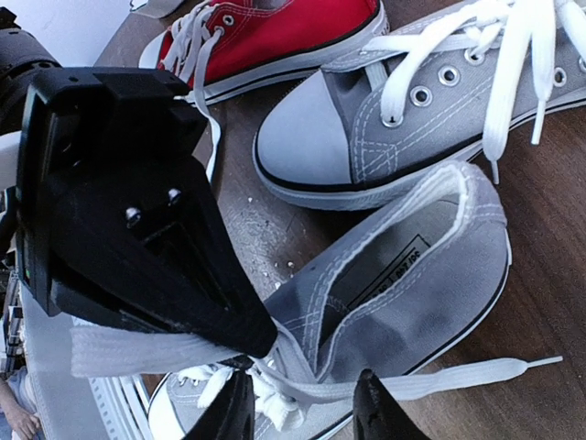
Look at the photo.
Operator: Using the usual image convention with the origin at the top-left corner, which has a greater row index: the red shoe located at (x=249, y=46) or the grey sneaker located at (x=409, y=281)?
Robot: The grey sneaker
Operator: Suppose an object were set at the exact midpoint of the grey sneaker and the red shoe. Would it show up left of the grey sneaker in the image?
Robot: Yes
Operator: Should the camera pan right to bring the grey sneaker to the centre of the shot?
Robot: Yes
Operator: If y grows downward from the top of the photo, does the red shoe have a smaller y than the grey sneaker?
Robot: Yes
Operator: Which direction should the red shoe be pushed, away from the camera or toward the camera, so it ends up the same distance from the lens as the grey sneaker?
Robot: Toward the camera
